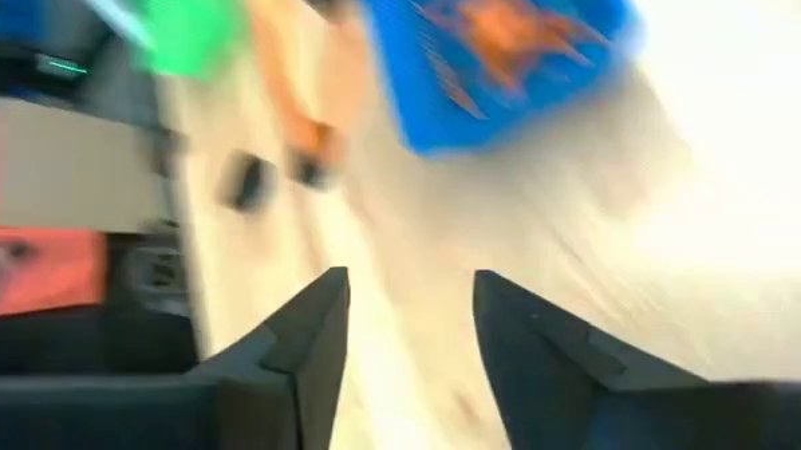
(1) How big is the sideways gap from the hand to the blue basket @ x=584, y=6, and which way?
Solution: right: 10.1 centimeters
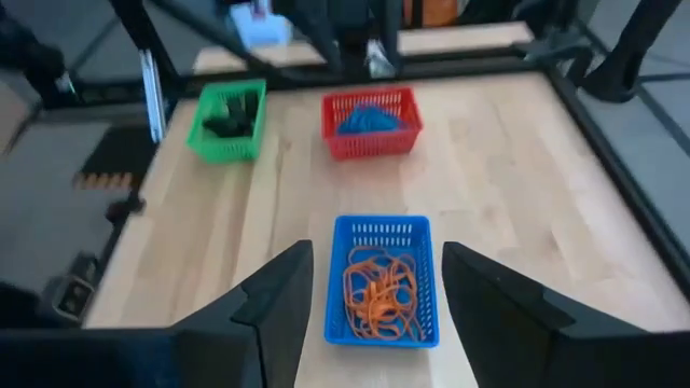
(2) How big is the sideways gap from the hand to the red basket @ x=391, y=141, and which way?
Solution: right: 5.9 centimeters
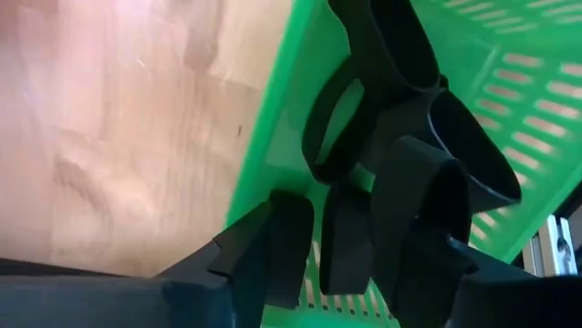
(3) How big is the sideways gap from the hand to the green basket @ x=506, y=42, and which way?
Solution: right: 7.8 centimeters
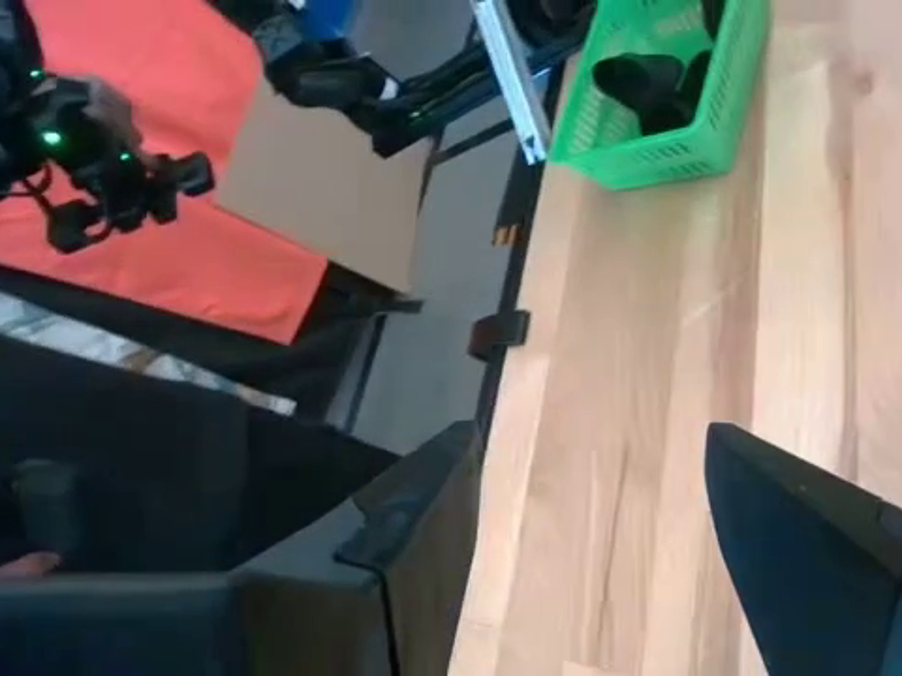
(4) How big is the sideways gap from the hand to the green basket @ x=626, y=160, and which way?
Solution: right: 4.3 centimeters
